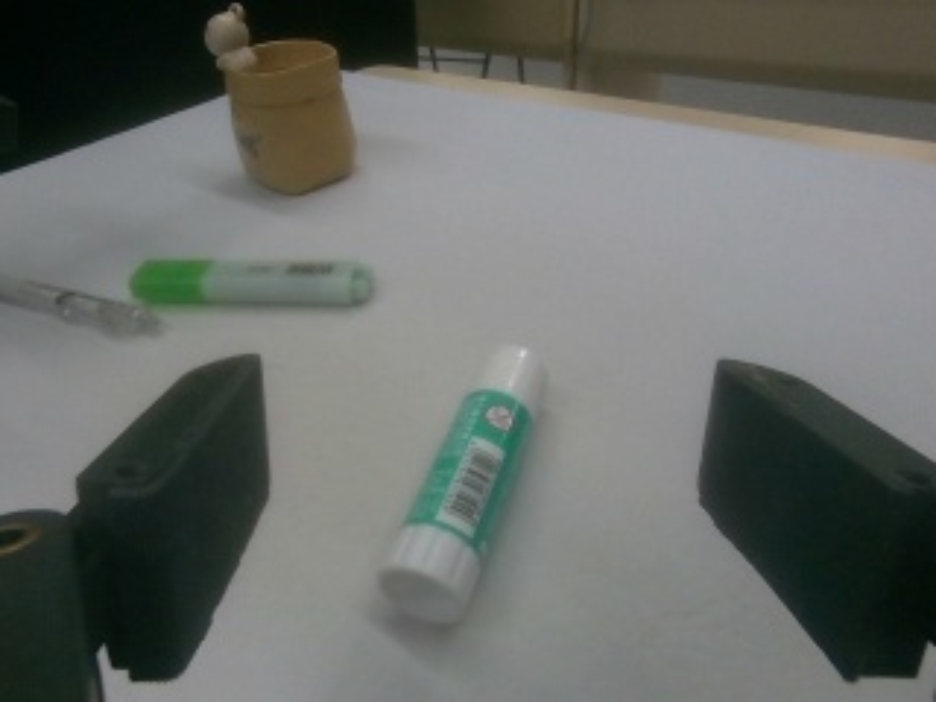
What would you say the width of the glue stick is, in centimetres? Digits only.
2.2
Guess how far the glue stick is from the lens. I need it in centimetres. Digits only.
18.4
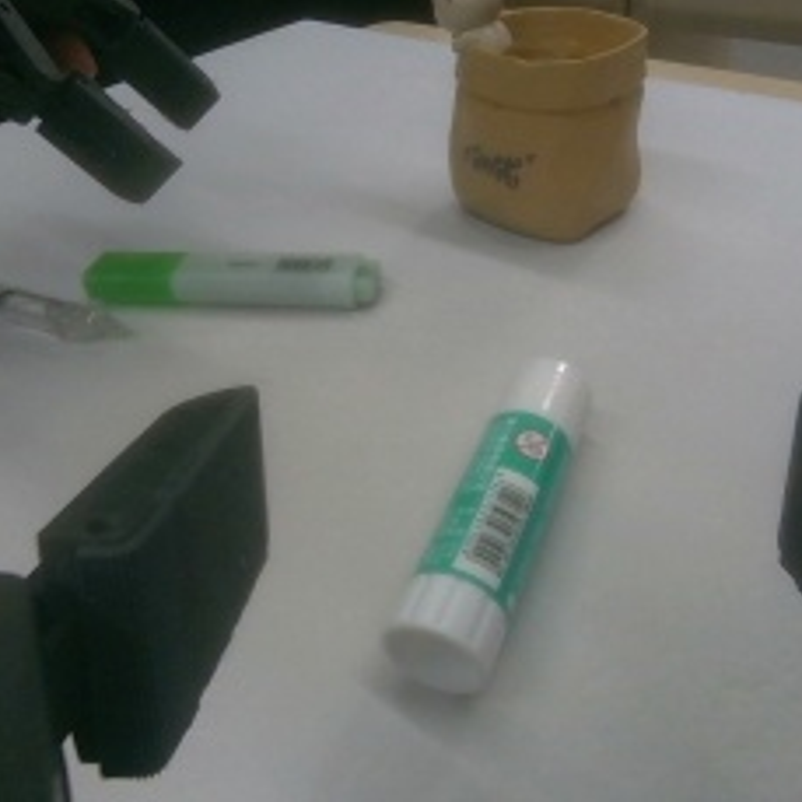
What would you say the width of the glossy cylindrical glue stick is, in centimetres? Digits only.
2.4
Guess how far the glossy cylindrical glue stick is from the lens. I need it in centimetres. Digits only.
18.1
